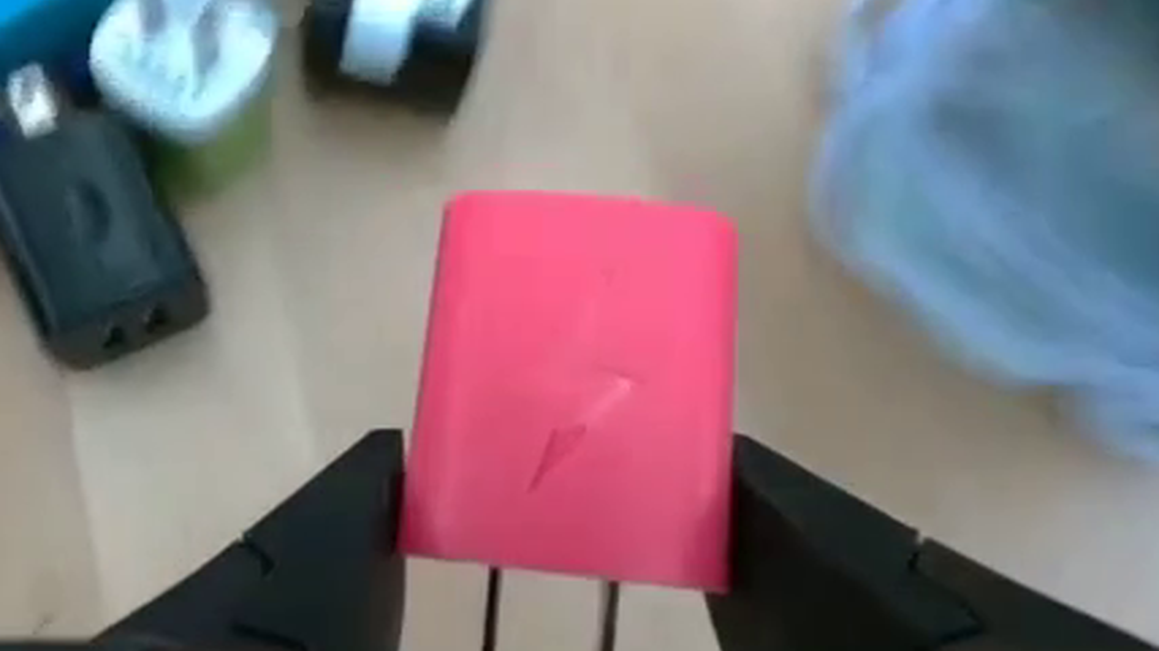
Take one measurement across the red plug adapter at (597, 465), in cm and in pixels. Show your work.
Actual size: about 3.0 cm
Edges: (408, 456), (731, 472)
Apparent size = sqrt((731 - 408)^2 + (472 - 456)^2) = 323 px
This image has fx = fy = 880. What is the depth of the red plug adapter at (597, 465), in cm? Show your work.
Depth = focal length * actual size / apparent size = 880 * 3.0 / 323 = 8.2 cm
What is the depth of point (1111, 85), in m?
0.18
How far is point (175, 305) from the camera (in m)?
0.16
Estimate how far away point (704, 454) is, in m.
0.08
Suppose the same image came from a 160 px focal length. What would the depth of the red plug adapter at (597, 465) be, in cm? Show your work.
Depth = focal length * actual size / apparent size = 160 * 3.0 / 323 = 1.5 cm
